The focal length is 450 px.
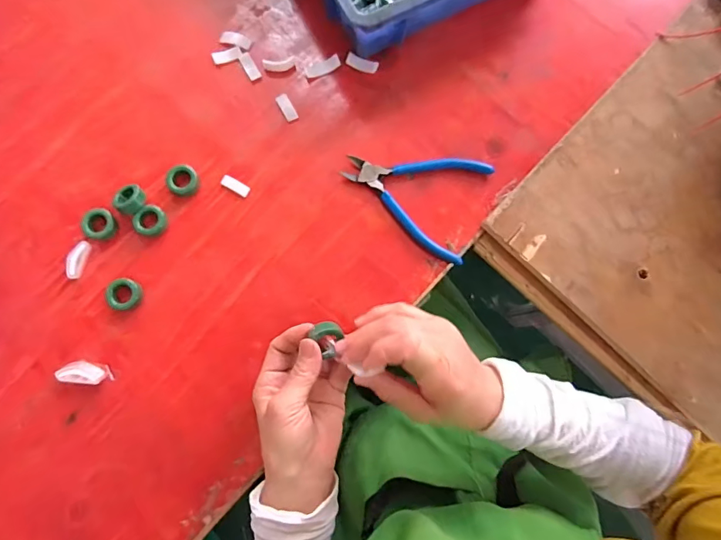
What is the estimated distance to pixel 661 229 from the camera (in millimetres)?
458

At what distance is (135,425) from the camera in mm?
426

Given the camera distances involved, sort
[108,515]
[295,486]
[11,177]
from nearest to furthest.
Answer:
[295,486], [108,515], [11,177]

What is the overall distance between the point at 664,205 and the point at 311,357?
1.277ft

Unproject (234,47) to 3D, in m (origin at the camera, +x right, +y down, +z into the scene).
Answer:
(-0.136, -0.240, 0.490)

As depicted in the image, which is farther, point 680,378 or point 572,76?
point 572,76

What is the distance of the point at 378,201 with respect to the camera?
0.46 meters

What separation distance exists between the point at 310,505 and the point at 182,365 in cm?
18.3

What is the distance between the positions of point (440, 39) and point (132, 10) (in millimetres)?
337

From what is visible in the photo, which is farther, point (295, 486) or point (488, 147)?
point (488, 147)

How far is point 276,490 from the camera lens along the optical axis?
1.134 ft

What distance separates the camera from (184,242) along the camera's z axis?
0.46 meters

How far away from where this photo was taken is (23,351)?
433 mm

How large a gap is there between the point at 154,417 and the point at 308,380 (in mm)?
176

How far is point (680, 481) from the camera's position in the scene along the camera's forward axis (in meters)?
0.36

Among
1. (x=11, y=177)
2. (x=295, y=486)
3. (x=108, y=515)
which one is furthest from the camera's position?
(x=11, y=177)

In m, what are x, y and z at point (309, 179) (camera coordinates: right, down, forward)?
(-0.053, -0.094, 0.469)

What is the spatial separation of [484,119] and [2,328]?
0.53 meters

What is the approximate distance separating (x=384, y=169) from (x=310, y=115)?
0.10 metres

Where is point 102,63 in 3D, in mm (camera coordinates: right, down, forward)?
(-278, -223, 489)

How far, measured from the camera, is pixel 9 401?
426mm

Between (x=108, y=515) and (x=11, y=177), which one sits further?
(x=11, y=177)

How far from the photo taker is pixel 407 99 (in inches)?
19.22
